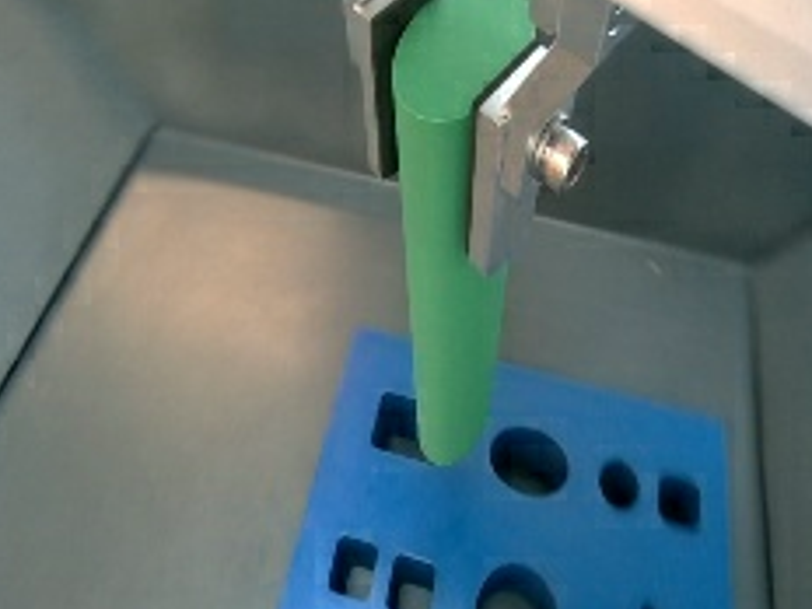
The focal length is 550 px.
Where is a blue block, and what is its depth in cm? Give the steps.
Pixel: (621, 516)
Edge pixels: (299, 542), (726, 542)
Span in pixels = 726 − 299 = 427 px
Actual span ≈ 23.3 cm
Depth = focal length × actual span ÷ span in pixels = 550 × 23.3 ÷ 427 = 30.0 cm
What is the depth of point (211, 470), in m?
0.372
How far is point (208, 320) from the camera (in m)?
0.424
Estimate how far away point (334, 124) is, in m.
0.464
